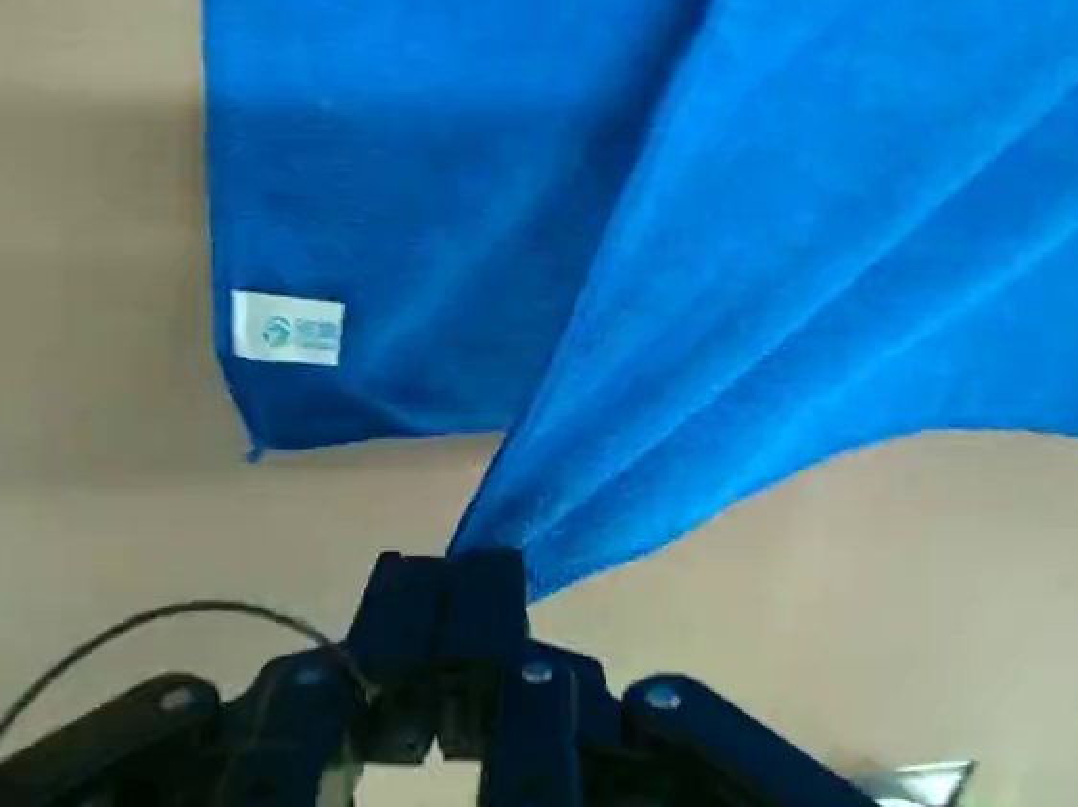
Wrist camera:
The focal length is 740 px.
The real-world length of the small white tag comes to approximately 3.4 centimeters.
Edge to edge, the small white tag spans 2.2 centimeters.
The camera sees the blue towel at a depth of 22.9 centimeters.
